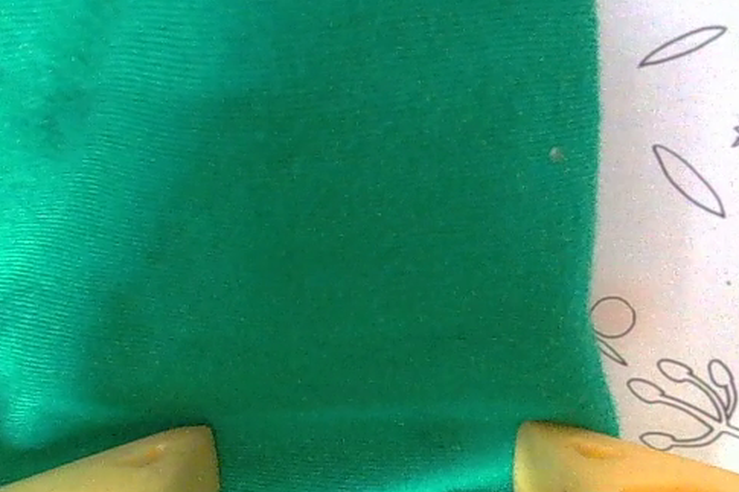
<question>Is the t-shirt near <250, 134> at a distance of less than 4 in from the tips of the gripper fingers? Answer yes or no.</question>
<answer>yes</answer>
